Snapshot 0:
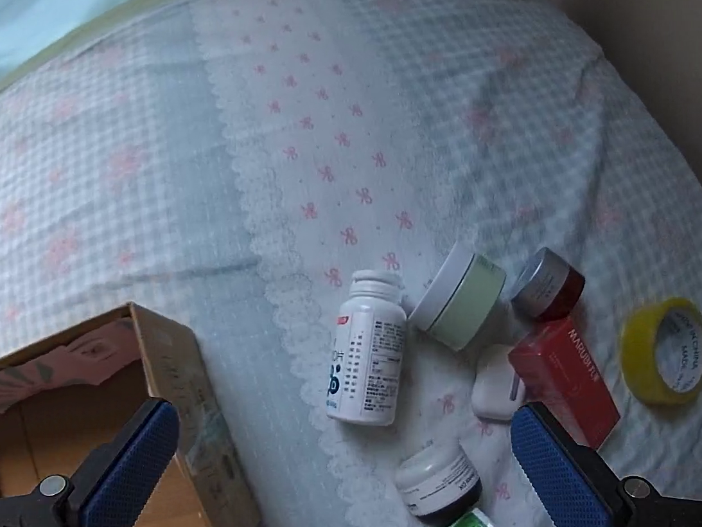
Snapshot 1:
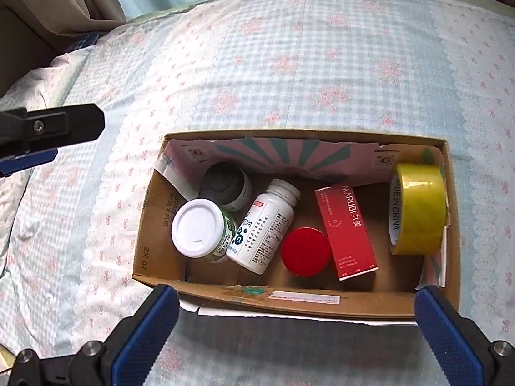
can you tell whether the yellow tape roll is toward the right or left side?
Right.

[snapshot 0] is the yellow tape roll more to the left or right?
Right.

